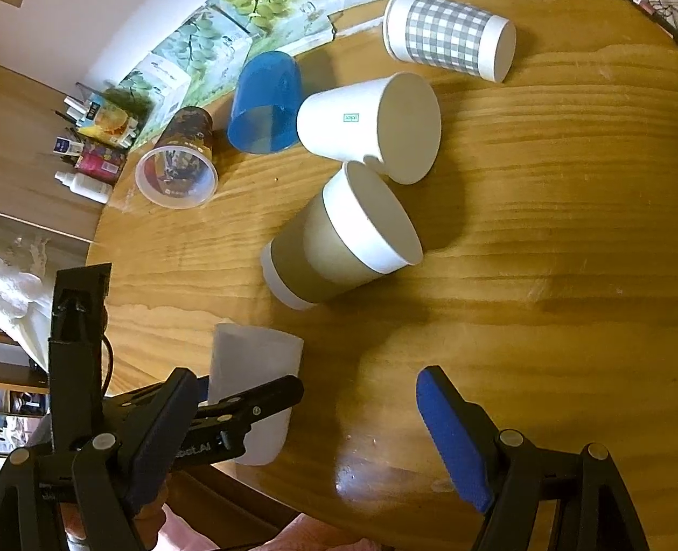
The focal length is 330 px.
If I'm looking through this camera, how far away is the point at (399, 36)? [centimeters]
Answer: Approx. 20.0 cm.
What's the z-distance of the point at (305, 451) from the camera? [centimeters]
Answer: Approx. 22.0 cm.
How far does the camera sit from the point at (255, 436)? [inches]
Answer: Approx. 7.6 in.
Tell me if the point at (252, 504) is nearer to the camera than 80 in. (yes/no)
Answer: Yes.
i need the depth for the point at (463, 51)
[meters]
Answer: Approx. 0.181 m.
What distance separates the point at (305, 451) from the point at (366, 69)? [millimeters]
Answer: Approx. 338 mm.
